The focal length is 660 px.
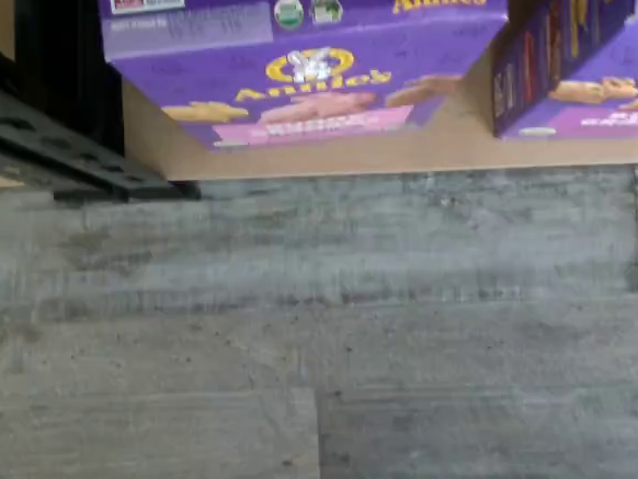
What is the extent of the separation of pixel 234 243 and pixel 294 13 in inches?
11.39

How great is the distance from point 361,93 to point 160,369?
28.3cm

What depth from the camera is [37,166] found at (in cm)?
35.9

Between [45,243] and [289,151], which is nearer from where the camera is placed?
[289,151]

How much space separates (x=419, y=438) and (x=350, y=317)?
0.101 meters

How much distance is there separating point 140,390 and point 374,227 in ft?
0.694

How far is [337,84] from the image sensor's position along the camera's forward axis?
0.284 metres

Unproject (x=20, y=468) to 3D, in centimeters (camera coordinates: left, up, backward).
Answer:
(22.1, -16.9, -48.9)

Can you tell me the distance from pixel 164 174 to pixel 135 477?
0.744 feet

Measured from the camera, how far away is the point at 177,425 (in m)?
0.487

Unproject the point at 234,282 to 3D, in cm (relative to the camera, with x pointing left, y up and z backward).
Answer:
(6.4, -3.2, -49.3)

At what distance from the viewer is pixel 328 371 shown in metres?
0.485

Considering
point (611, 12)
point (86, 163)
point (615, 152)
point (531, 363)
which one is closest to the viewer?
point (611, 12)

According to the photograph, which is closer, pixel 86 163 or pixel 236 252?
pixel 86 163

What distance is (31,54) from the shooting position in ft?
1.197

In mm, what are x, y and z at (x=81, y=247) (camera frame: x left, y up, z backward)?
(179, -6, -500)

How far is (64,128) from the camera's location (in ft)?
0.894

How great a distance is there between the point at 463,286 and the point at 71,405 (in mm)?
303

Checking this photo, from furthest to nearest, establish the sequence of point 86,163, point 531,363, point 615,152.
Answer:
point 531,363, point 615,152, point 86,163

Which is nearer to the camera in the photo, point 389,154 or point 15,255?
point 389,154

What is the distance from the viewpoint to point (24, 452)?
48.9 centimetres

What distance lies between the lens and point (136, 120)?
43.0cm

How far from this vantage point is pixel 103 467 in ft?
1.596
